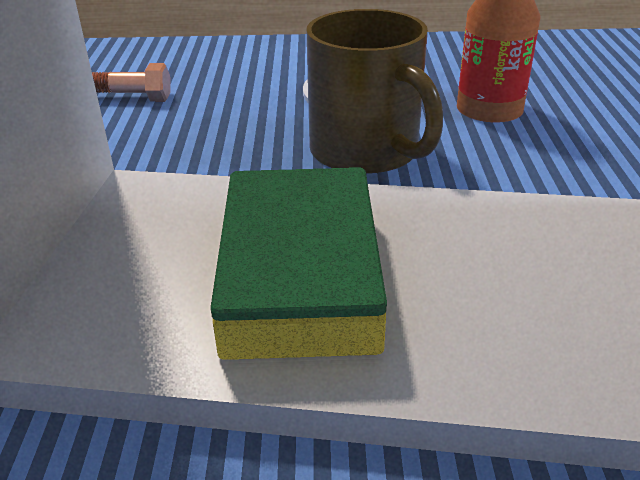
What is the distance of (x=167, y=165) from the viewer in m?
0.434

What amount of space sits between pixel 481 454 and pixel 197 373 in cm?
11.5

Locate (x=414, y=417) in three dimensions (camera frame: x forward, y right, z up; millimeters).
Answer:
(249, 35, -66)

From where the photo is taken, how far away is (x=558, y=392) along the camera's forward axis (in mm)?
258

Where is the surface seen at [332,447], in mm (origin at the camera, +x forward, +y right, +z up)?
(259, 5, -80)

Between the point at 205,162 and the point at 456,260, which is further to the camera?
the point at 205,162

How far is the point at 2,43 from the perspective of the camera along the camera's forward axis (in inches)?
11.06

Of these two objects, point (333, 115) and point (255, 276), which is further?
point (333, 115)

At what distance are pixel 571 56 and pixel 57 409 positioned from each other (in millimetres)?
493

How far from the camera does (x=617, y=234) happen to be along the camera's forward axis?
0.338 meters

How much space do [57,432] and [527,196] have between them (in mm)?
260

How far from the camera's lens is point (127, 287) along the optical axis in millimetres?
311

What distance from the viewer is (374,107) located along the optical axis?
396 mm

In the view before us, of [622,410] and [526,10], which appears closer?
[622,410]

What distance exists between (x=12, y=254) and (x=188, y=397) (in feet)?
0.359

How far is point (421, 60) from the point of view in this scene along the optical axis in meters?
0.398

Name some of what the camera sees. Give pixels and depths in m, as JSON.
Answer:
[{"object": "bolt", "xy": [136, 82], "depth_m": 0.503}]

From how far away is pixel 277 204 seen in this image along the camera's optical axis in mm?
314
